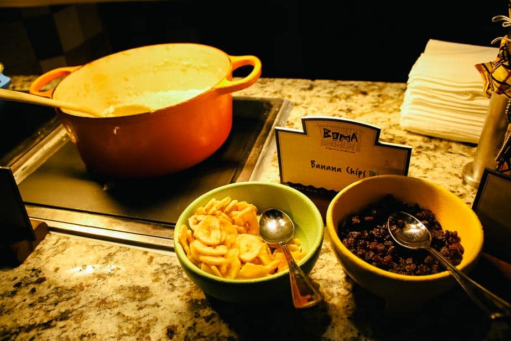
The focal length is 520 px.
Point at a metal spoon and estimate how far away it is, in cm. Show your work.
Location: (280, 237)
Opposite edges: (267, 209), (310, 305)
Size in the image = sqrt((310 - 267)^2 + (305 - 209)^2) = 105 px
Real size: about 11.3 cm
Depth = focal length * real size / size in the image = 520 * 11.3 / 105 = 56.0 cm
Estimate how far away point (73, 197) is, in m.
0.73
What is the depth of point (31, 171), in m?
0.80
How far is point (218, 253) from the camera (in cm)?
51.7
